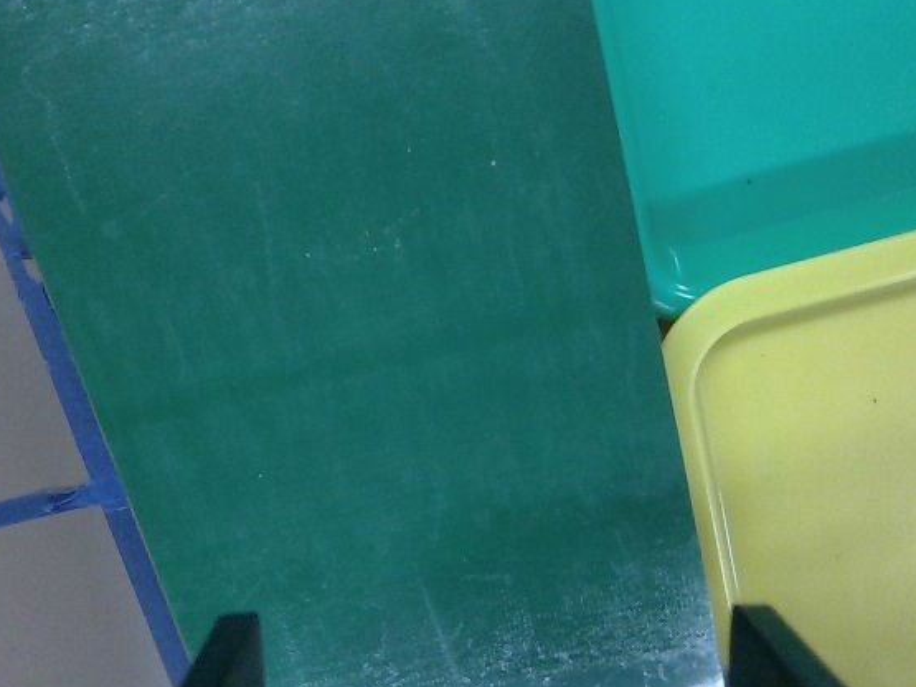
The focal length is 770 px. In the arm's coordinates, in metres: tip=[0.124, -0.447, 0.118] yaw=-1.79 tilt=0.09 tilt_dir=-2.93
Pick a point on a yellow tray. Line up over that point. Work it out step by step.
Yellow tray: pixel (814, 370)
Going straight down, the gripper lands at: (469, 519)
Gap right in the image ≈ 0.131 m
Gap up in the image ≈ 0.024 m
Image right, in the arm's axes = (cos(yaw), sin(yaw)) = (cos(-1.79), sin(-1.79)) = (-0.217, -0.976)
Image up, in the arm's axes = (-sin(yaw), cos(yaw)) = (0.976, -0.217)
Move = gap right · image right + gap up · image up = 0.131 · (-0.217, -0.976) + 0.024 · (0.976, -0.217) = (-0.005, -0.133) m
Goal = tip + move = (0.124, -0.447) + (-0.005, -0.133) = (0.119, -0.580) m
Distance to move = √((-0.005)² + (-0.133)²) = 0.133 m
Already lined up (within 0.02 m)? 0.133 ≥ 0.02, so no
